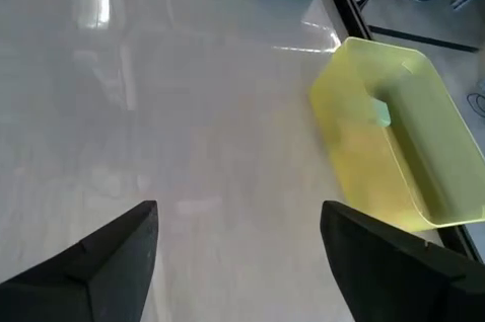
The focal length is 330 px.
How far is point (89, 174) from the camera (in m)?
0.231
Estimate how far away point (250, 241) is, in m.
0.256
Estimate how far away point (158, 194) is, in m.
0.244
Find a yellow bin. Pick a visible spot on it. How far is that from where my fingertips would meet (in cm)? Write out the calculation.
Where the fingertips would meet: pixel (235, 218), depth ≈ 10.9 cm
Yellow bin: pixel (409, 133), depth ≈ 36.7 cm
Ahead = object depth - fingertip depth = 36.7 - 10.9 = 25.8 cm
Right of the fingertips ≈ 22.1 cm
Down from the fingertips ≈ -5.1 cm
Straight-line distance = sqrt(ahead^2 + right^2 + down^2) = sqrt(25.8^2 + 22.1^2 + (-5.1)^2) = 34.4 cm
